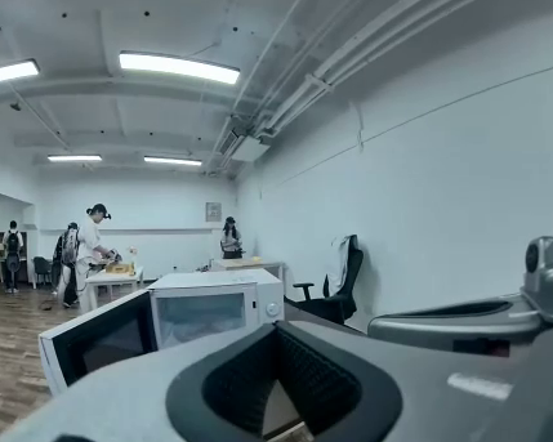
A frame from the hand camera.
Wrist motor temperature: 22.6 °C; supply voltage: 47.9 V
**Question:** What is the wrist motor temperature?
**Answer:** 22.6 °C

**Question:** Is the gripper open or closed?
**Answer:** It looks open.

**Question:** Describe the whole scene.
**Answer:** The view is of a large room with white walls, a wooden floor and bright ceiling lights, with grey and black robot parts in the foreground. A white microwave stands with its door open, and a black office chair is near the right wall. In the background, several people are standing, some of them near tables.

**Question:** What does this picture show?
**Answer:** A wide-angle view from a robot's gripper shows a white microwave with its door open in a large white room, with several people in the background.

**Question:** The surface at (x=343, y=85) and the microwave at (x=212, y=308): distance?
**Answer:** 2.86 meters.

